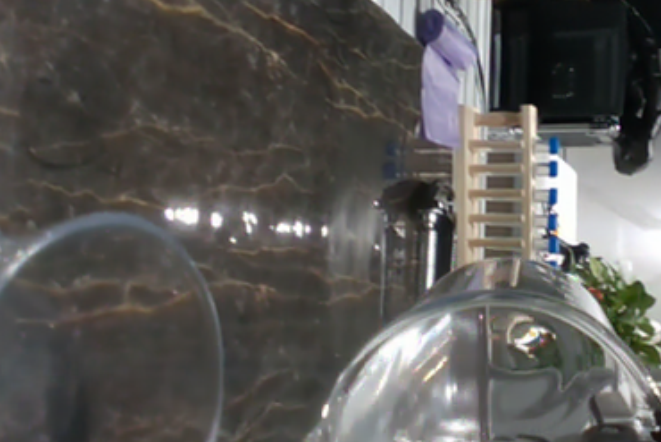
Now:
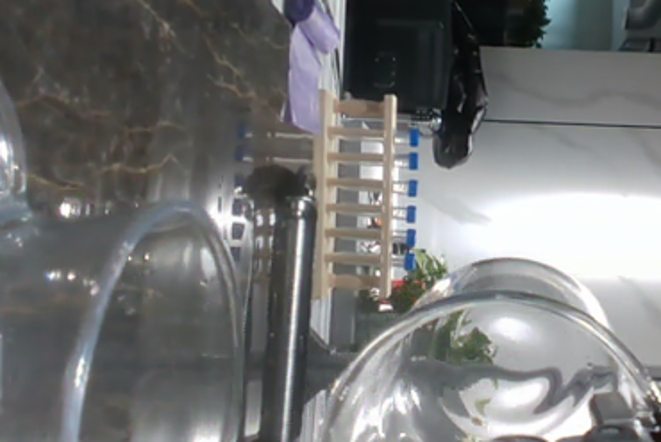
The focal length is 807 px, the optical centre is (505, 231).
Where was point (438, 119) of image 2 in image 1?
[617, 126]
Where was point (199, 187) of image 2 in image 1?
[321, 203]
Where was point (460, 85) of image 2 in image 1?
[638, 90]
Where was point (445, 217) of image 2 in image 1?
[628, 224]
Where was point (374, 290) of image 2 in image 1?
hidden
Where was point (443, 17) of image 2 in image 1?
[619, 22]
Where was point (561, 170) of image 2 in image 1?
out of view
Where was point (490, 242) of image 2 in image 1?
out of view
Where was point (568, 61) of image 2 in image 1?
out of view
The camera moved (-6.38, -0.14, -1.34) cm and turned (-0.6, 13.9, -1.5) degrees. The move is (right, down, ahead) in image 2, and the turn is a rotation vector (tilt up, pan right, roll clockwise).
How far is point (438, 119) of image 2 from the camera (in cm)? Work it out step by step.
In image 1: (617, 126)
Lens distortion: small
Corrected for the turn = (617, 126) rotated by (0.6, -13.9, 1.5) degrees = (423, 118)
Disparity in x = 423 - 438 = -15 px
Pixels from centre = 423 - 505 = -82 px
Depth = (focal length * move right - pixels from centre * move ahead) / disparity = (807 * (-6.38) - (-82) * (-1.34)) / (-15) = (-5148.66 - 109.88) / (-15) = -5258.54 / (-15) = 350.6 cm
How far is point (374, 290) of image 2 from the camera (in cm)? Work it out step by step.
In image 1: hidden, so can't triangulate
Estimated depth: about 97.1 cm
